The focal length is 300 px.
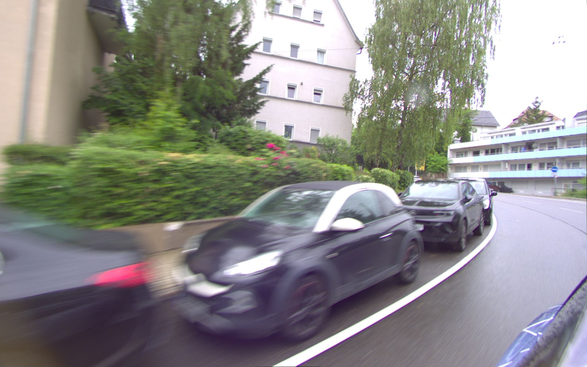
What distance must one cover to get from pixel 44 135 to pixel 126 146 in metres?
3.69

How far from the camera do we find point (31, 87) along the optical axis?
863cm

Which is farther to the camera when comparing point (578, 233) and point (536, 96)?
point (536, 96)

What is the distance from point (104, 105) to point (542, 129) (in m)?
63.7

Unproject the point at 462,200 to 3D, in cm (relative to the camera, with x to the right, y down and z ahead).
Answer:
(385, 44, 676)

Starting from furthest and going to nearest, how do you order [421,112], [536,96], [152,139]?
[536,96] > [421,112] > [152,139]

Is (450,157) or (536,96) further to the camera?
(536,96)

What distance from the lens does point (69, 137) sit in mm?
11027

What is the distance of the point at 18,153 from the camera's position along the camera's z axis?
6.39m

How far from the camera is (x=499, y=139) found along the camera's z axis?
166 ft

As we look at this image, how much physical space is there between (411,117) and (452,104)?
2377mm

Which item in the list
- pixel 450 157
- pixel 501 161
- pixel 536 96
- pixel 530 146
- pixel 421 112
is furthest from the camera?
pixel 536 96

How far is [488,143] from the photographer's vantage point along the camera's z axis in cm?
5250

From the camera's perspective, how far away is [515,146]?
164 ft

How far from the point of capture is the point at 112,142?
6916 millimetres

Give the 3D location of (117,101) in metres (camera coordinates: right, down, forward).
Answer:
(-6.22, -2.74, 10.97)

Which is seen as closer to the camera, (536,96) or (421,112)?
(421,112)

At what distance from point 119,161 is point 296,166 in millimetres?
3957

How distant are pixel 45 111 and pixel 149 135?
392 cm

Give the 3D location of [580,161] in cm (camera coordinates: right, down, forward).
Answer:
(4017, -247, 4198)

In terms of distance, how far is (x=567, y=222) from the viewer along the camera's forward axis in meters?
11.1

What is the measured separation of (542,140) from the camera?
151ft

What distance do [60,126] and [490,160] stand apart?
6077 cm
